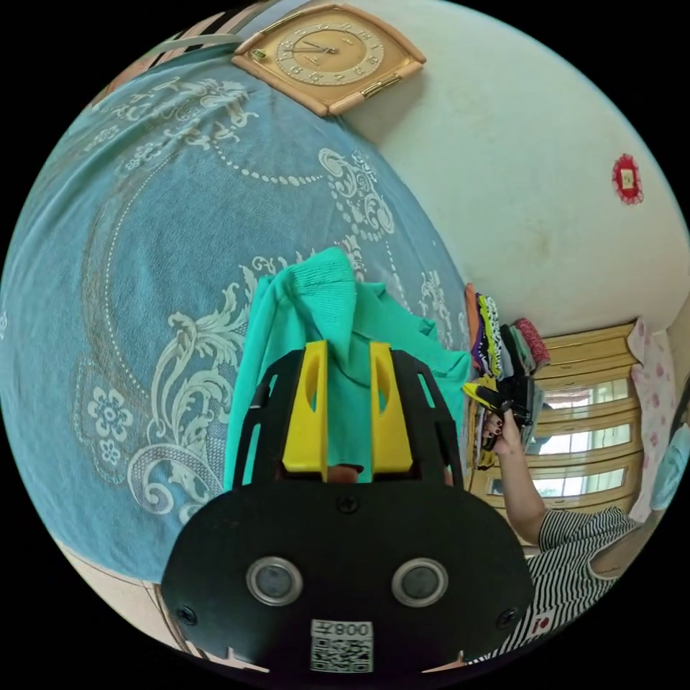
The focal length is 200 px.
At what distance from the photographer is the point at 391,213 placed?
2.461ft

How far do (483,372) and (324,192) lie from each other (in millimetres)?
1804

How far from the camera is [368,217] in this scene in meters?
0.615

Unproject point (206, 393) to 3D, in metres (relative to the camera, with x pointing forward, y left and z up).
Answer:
(0.239, 0.199, -0.058)

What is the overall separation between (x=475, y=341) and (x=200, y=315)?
1.827 m

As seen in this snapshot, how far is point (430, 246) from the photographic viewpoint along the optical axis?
1057mm

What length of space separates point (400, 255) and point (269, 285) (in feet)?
2.110

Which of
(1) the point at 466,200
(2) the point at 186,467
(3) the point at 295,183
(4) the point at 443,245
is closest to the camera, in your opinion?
(2) the point at 186,467

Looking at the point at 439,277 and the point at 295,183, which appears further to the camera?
the point at 439,277

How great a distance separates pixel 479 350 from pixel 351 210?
149.5 centimetres

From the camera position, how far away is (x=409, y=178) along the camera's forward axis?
954mm

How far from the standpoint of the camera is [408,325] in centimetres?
66.0

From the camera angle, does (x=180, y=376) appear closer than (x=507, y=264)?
Yes

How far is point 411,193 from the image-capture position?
3.302ft

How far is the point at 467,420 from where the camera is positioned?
48.14 inches

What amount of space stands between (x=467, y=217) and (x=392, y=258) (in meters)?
1.018

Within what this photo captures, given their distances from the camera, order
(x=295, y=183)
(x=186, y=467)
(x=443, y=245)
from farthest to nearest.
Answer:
(x=443, y=245)
(x=295, y=183)
(x=186, y=467)

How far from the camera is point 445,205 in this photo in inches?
42.28

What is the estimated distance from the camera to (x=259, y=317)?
0.864 ft

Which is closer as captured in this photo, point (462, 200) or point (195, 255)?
point (195, 255)

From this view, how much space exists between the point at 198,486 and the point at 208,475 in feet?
0.078

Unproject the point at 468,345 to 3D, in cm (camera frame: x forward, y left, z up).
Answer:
(147.8, -97.3, 5.5)

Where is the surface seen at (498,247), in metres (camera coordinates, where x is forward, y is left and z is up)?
(1.259, -1.234, 0.858)
